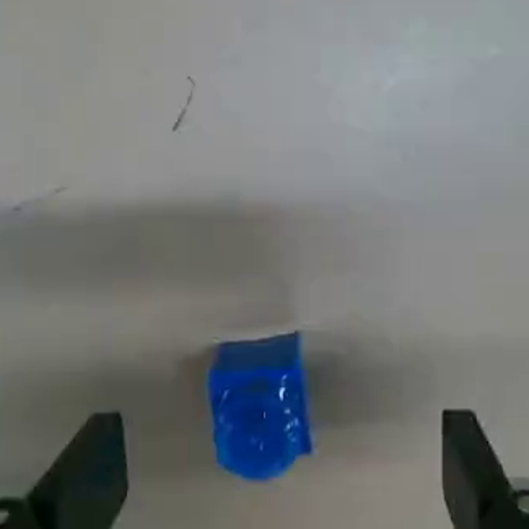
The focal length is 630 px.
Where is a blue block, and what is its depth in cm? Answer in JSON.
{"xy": [257, 406], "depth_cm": 18.9}
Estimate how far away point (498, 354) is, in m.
0.240
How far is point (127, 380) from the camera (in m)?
0.234
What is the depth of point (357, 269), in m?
0.235
